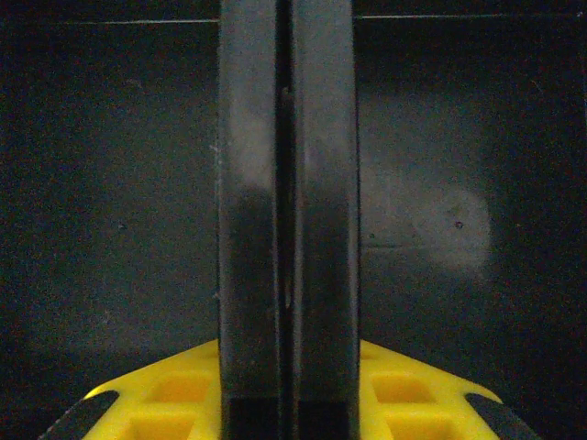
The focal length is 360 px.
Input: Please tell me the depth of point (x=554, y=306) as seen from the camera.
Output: about 133 mm
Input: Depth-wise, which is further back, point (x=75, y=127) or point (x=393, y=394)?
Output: point (x=75, y=127)
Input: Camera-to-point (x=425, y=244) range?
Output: about 134 mm
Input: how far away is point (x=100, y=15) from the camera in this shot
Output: about 137 mm
